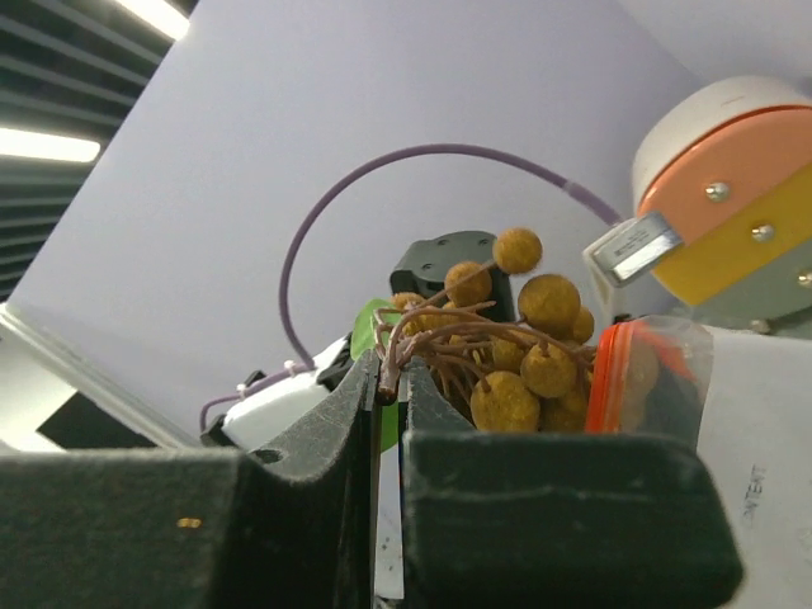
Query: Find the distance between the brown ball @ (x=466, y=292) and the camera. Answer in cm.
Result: Its depth is about 26.3 cm.
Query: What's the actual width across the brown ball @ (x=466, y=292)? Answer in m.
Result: About 0.025 m, judging by the image.
